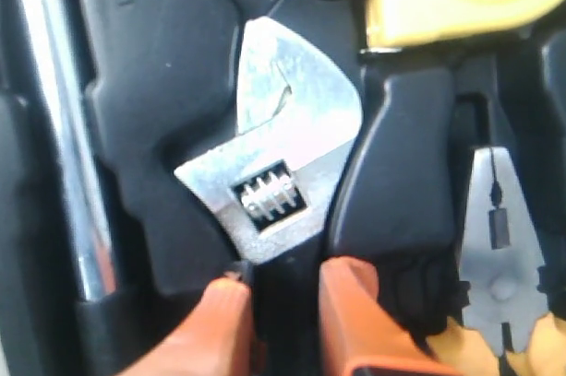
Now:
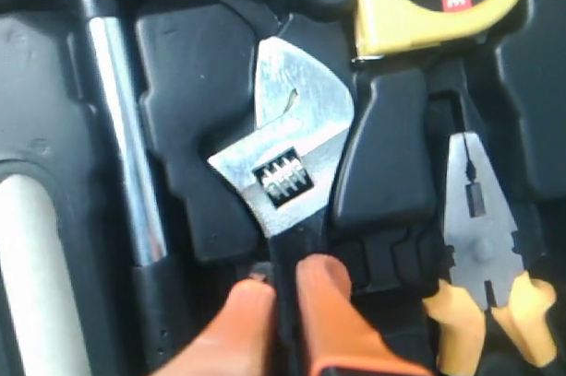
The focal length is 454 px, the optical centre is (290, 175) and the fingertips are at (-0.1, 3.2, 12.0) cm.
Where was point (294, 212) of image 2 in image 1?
[281, 239]
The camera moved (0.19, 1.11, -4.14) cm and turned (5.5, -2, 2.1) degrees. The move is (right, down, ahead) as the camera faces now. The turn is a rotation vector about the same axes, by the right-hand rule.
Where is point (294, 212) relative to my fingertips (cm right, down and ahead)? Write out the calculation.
Match in image 1: (281, 239)
Lens distortion: small
Corrected for the turn = (281, 239) rotated by (-5.5, 2, -2.1) degrees = (300, 284)
Disparity in y = 284 − 212 = 72 px
Pixels from centre = 284 − 175 = 109 px
Depth = (focal length × move down − pixels from centre × move ahead) ÷ disparity = (454 × 1.11 − 109 × (-4.14)) ÷ 72 = (503.94 − (-451.26)) ÷ 72 = 955.2 ÷ 72 = 13.3 cm
Right of the camera = (x − centre x) × depth ÷ focal length = (294 − 290) × 13.3 ÷ 454 = 0.1 cm
Down from the camera = (y − centre y) × depth ÷ focal length = (212 − 175) × 13.3 ÷ 454 = 1.1 cm
Offset = (right, down, depth) − fingertips = (0.1, 1.1, 13.3) − (-0.1, 3.2, 12.0) = (0.2, -2.1, 1.3) cm
Is that point where the fingertips would close? no
